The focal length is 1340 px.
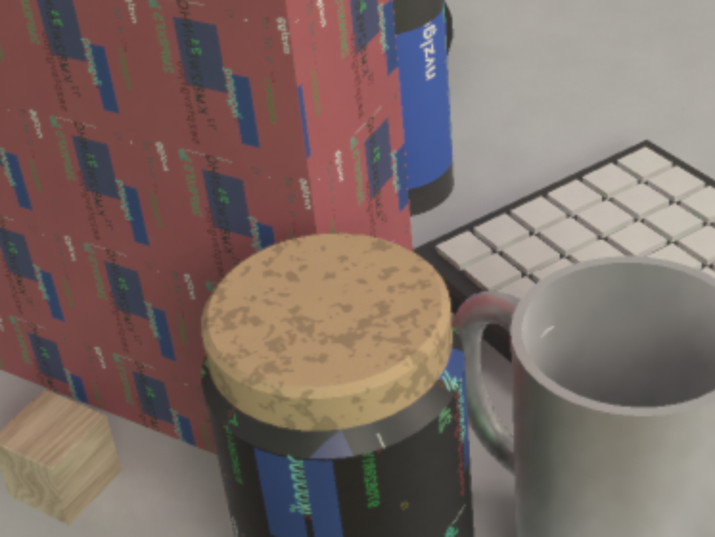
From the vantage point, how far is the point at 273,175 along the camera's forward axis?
38.9 cm

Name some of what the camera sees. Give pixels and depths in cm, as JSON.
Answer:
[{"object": "jar", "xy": [345, 463], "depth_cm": 33.6}, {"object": "cube", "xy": [56, 455], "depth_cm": 46.0}]

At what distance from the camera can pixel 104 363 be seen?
0.497 meters

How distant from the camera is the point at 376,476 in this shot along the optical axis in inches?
13.45

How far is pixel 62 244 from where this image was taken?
0.465 meters

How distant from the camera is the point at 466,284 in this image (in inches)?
21.19

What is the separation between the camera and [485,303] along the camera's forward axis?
0.411 m

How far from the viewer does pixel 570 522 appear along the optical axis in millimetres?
383

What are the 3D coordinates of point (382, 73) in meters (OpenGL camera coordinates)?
(0.007, 0.059, -0.405)

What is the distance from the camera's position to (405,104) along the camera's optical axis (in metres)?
0.564
